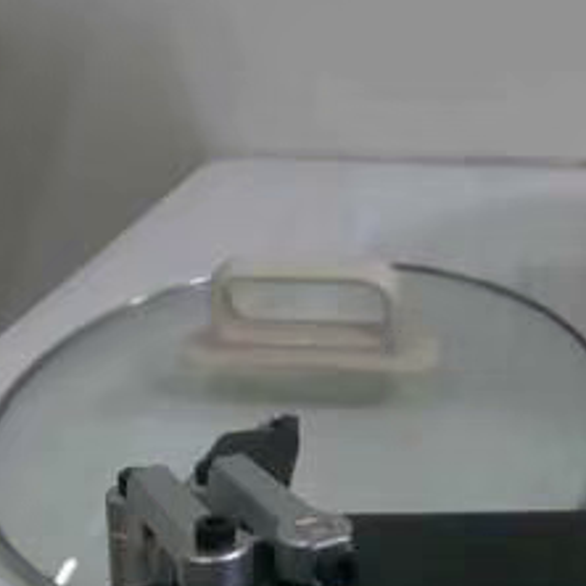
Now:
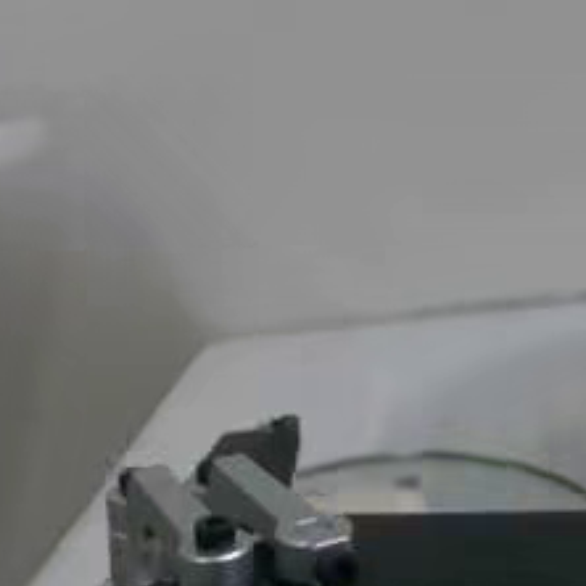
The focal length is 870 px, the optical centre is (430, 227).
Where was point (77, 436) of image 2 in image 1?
[77, 234]
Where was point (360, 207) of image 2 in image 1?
[376, 43]
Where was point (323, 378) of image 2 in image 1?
[313, 204]
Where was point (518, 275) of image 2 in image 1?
[521, 134]
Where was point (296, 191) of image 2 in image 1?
[316, 18]
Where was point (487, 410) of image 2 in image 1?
[468, 240]
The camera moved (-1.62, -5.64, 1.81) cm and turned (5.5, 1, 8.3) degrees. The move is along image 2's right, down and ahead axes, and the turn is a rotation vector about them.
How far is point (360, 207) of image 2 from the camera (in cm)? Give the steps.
Match in image 1: (376, 43)
Lens distortion: small
Corrected for the turn = (376, 43) rotated by (-5.5, -1, -8.3) degrees = (342, 139)
Shift in y = 139 − 207 = -68 px
Pixels from centre = 139 − 227 = -88 px
Depth = (focal length × move down − pixels from centre × move ahead) / shift = (870 × (-5.64) − (-88) × 1.81) / (-68) = (-4906.8 − (-159.28)) / (-68) = -4747.52 / (-68) = 69.8 cm
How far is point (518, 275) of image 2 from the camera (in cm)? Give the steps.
Match in image 1: (521, 134)
Lens distortion: small
Corrected for the turn = (521, 134) rotated by (-5.5, -1, -8.3) degrees = (497, 207)
Shift in y = 207 − 275 = -68 px
Pixels from centre = 207 − 227 = -20 px
Depth = (focal length × move down − pixels from centre × move ahead) / shift = (870 × (-5.64) − (-20) × 1.81) / (-68) = (-4906.8 − (-36.2)) / (-68) = -4870.6 / (-68) = 71.6 cm
